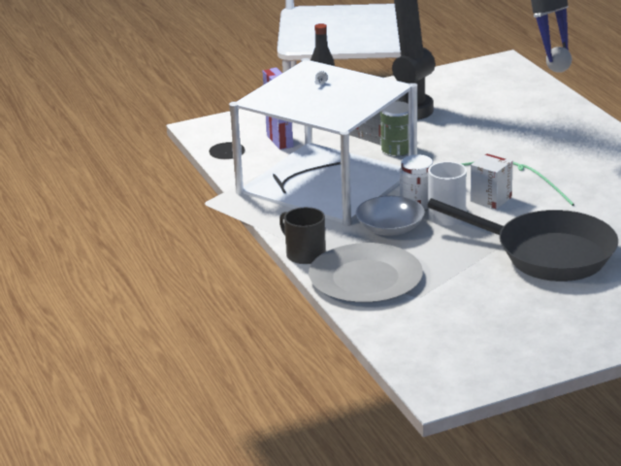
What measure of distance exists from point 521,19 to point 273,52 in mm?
1061

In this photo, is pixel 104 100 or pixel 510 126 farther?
pixel 104 100

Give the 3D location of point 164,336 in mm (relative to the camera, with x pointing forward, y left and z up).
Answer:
(4451, 420, -297)

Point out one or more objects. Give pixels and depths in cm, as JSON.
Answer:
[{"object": "pan", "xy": [548, 241], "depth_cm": 321.5}]

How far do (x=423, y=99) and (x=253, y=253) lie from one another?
48.67 inches

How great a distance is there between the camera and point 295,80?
3.453 metres

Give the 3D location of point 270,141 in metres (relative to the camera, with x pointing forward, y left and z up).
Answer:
(3.684, 0.096, 0.218)

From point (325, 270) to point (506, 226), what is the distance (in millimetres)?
388

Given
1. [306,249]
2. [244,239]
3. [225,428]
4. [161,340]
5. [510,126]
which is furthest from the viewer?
[244,239]

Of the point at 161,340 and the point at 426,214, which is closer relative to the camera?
the point at 426,214

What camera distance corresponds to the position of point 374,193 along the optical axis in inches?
134.49

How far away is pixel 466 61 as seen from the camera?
13.295 ft

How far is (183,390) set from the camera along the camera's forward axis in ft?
13.819

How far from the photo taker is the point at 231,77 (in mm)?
6040

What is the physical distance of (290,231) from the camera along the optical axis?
124.16 inches

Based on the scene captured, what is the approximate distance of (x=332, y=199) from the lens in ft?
11.154

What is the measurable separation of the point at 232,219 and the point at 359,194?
1664 millimetres

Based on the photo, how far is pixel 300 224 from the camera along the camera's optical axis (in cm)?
322.3
